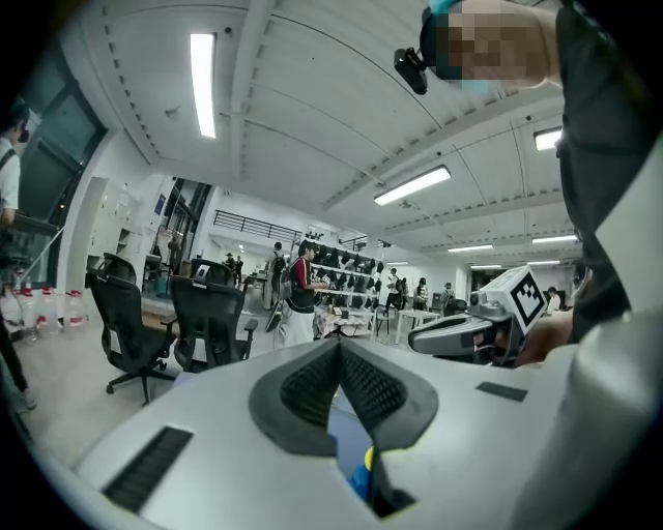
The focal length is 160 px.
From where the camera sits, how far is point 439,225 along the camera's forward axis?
305.9 cm

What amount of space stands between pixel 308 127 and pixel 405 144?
119.2 centimetres

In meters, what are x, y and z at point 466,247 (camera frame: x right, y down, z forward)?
(3.671, -0.437, 3.618)

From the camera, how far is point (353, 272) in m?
3.174

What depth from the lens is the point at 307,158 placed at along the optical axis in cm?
208.2

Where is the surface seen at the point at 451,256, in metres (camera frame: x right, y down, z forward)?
(3.545, -0.224, 4.163)

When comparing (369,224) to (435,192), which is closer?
(435,192)

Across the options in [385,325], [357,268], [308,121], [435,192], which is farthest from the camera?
[385,325]

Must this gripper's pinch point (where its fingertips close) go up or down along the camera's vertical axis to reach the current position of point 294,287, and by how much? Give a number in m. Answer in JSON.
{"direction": "down", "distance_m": 0.229}

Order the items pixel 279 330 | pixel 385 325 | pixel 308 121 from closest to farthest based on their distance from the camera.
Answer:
pixel 308 121 → pixel 279 330 → pixel 385 325

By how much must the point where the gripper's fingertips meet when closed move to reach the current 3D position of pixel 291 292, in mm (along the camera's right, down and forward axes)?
(-529, 291, 1691)

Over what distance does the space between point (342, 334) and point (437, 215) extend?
3.169 metres

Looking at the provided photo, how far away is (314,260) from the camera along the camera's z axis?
286.1 cm

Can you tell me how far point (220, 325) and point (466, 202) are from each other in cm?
382.2

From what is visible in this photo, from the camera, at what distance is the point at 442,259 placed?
4.246 meters

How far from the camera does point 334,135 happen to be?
1.599 meters

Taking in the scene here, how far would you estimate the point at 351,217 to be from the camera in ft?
12.736

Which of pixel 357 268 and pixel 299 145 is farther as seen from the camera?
pixel 357 268

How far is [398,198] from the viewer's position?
7.149 feet

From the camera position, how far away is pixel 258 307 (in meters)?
3.568

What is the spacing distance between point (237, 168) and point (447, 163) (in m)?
3.243

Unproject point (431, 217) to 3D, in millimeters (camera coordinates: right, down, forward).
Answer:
(2014, -961, 2920)

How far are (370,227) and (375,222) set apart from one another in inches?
9.81

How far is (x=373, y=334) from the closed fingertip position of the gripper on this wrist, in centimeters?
384.8

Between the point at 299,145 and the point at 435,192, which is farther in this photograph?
the point at 435,192

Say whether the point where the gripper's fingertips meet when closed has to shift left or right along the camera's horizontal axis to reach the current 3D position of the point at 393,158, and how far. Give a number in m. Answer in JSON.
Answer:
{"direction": "right", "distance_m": 0.759}

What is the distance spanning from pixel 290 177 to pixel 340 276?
210.3 centimetres
